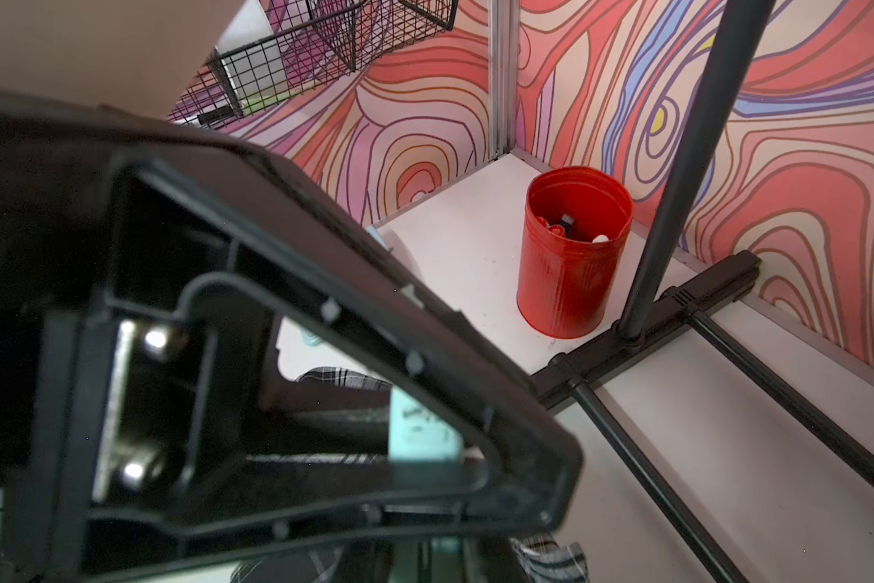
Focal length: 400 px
[request] How wide is the red cup at (566, 275), for grasping purposes? Roughly is fine. Use a full sentence.
[reply] To grasp the red cup at (566, 275), the gripper must open about 9cm.
[request] longest dimension the red cup at (566, 275)
Roughly is fine. Use a full sentence.
[reply] The overall length of the red cup at (566, 275) works out to 18cm.
